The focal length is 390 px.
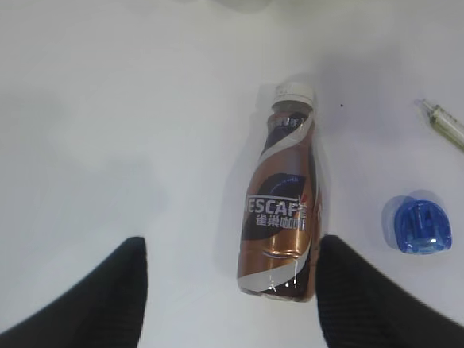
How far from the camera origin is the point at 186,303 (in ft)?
1.081

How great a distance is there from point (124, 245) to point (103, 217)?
9.98 inches

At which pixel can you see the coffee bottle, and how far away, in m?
(280, 214), 0.273 m

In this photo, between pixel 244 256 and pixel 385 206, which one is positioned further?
pixel 385 206

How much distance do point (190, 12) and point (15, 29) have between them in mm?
177

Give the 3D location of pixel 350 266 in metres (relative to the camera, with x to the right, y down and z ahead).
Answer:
(0.029, 0.023, 0.098)

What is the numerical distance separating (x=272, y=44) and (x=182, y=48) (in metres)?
0.083

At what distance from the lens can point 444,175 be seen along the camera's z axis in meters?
0.318

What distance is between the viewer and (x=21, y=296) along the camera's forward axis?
34.7cm

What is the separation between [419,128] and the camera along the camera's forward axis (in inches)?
12.79

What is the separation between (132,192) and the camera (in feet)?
1.137

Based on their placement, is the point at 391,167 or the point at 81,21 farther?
the point at 81,21

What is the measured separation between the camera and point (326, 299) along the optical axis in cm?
11.0

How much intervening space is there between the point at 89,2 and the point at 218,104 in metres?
0.167

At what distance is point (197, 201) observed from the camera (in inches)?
13.34

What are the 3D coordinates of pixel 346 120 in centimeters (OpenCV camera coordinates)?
(9.7, -4.6, 33.3)

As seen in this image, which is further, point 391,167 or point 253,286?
point 391,167

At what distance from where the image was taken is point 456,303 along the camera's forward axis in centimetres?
30.6
